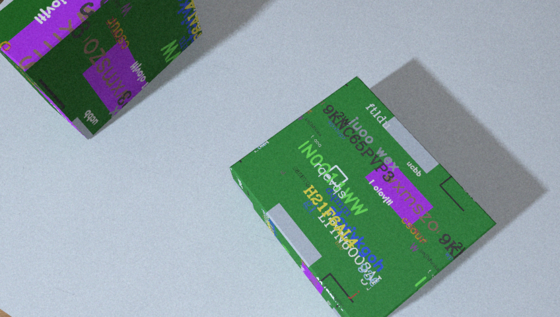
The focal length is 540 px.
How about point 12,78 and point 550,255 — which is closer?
point 550,255

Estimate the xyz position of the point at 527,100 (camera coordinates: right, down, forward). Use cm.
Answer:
(12.6, -3.0, 27.4)

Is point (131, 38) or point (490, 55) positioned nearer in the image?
point (131, 38)

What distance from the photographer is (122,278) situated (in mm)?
247

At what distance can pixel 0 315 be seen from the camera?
0.544 meters

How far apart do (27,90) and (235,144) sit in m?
0.115

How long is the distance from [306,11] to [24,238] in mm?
185

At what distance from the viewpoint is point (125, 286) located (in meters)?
0.246

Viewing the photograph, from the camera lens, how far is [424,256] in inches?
8.67

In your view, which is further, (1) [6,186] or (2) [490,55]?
(2) [490,55]

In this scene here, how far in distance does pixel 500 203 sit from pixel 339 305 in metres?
0.098

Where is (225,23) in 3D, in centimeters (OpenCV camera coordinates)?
(-3.0, -7.4, 29.5)

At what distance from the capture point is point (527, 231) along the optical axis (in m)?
0.251

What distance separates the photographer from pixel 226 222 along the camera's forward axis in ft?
0.838

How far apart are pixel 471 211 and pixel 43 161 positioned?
0.204m

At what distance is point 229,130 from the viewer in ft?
0.892

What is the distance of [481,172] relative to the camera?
0.261 metres
